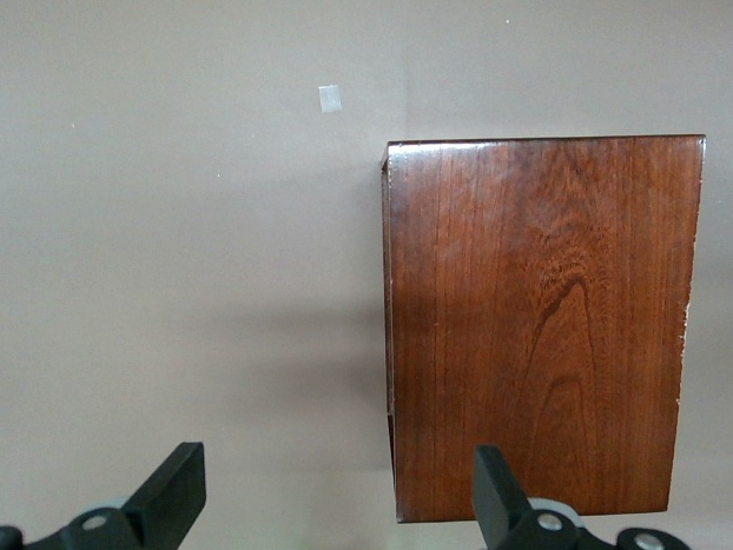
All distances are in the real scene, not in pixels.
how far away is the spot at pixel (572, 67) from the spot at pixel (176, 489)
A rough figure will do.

0.61 m

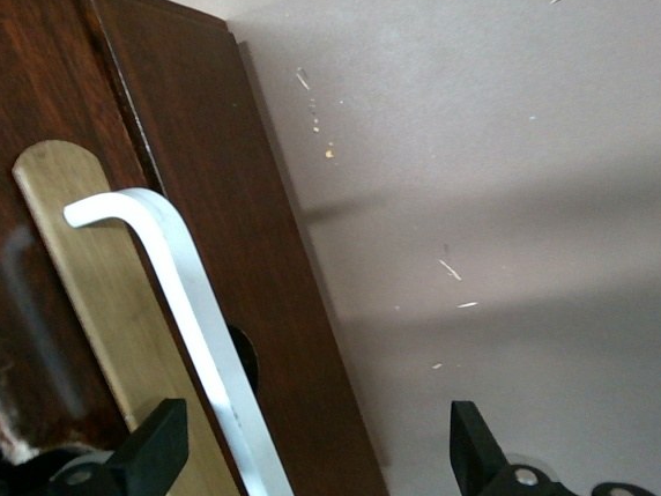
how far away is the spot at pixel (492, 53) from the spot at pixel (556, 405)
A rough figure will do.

0.21 m

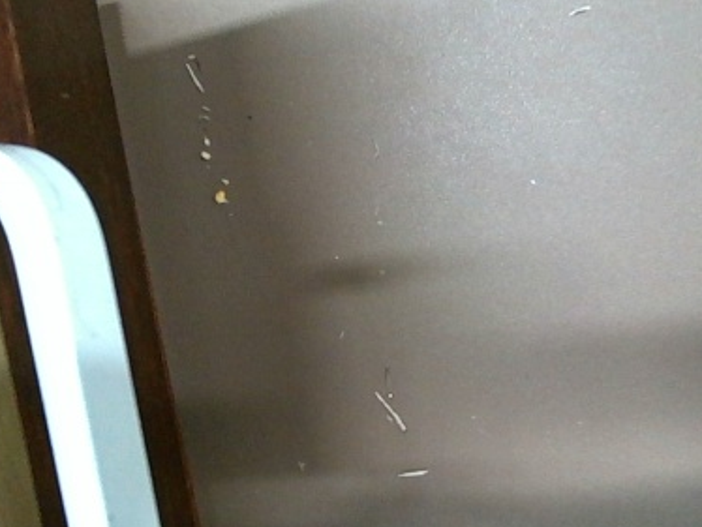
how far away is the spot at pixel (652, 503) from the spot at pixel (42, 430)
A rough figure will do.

0.19 m

